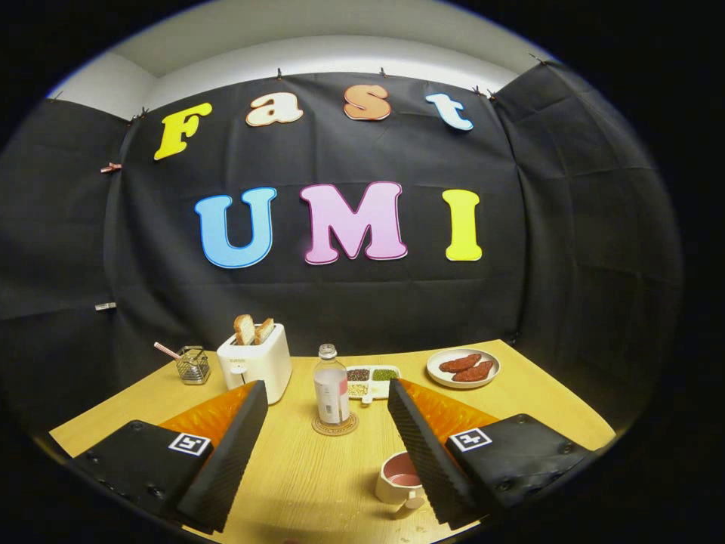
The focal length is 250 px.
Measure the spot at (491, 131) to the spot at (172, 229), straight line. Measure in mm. 1510 millimetres
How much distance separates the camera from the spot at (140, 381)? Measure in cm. 43.9 centimetres
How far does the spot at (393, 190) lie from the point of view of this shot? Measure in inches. 32.7 inches
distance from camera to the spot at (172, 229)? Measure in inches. 28.1 inches
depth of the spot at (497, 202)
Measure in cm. 92.1 centimetres
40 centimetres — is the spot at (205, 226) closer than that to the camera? no
